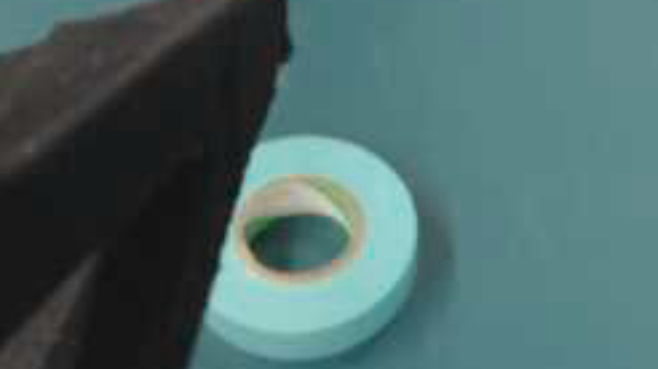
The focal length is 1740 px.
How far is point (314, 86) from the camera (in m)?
0.438
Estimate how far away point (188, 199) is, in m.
0.133
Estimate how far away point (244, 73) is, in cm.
14.3
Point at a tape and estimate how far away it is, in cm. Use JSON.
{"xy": [282, 316], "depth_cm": 37.7}
